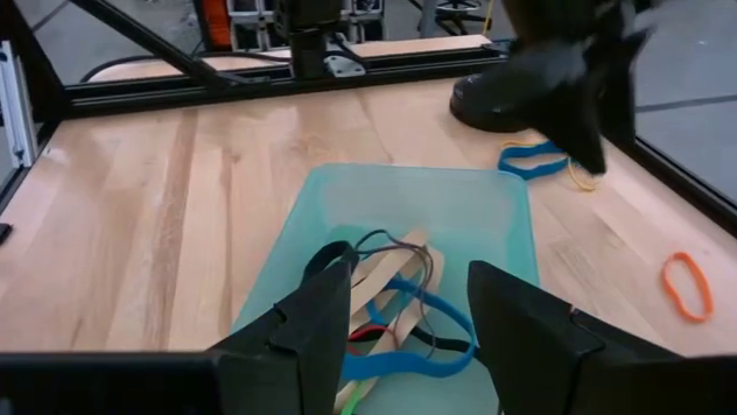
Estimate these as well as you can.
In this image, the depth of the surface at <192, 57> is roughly 52.8 cm.
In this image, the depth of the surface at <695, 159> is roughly 181.2 cm.
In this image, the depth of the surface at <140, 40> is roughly 48.9 cm.
